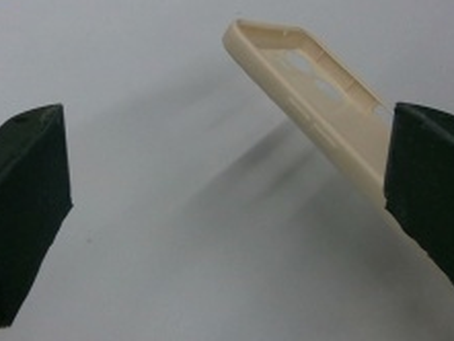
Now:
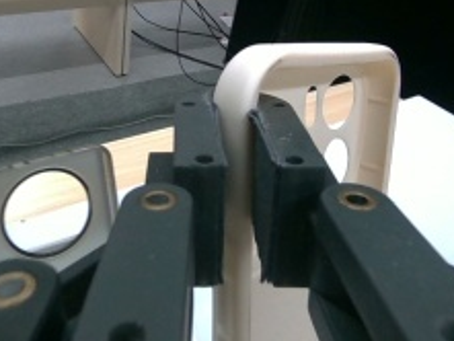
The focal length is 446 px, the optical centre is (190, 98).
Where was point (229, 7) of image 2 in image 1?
out of view
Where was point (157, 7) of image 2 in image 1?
out of view
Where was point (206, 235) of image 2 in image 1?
on the gripper
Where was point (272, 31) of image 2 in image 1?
out of view
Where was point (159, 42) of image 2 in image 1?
out of view
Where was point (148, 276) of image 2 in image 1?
on the gripper
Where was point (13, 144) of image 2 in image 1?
out of view
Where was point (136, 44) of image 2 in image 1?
out of view
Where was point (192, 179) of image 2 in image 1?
on the gripper
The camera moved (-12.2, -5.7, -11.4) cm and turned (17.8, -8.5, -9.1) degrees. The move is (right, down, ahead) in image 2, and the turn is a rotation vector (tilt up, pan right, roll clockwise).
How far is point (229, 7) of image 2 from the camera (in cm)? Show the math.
Same point in image 1: out of view, so can't triangulate
Estimated depth ~ 214.0 cm
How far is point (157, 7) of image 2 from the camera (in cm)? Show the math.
Same point in image 1: out of view, so can't triangulate
Estimated depth ~ 256.1 cm
